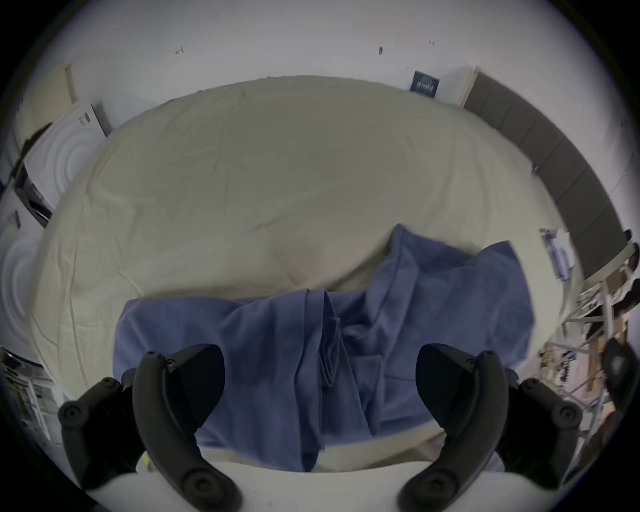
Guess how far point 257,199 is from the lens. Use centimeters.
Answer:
about 21.4 cm
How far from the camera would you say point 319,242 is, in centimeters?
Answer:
about 20.0 cm
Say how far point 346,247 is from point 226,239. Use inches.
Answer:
about 5.1 in
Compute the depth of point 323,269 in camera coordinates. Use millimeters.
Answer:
about 187 mm
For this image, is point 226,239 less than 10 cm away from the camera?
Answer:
no
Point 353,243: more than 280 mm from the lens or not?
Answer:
no
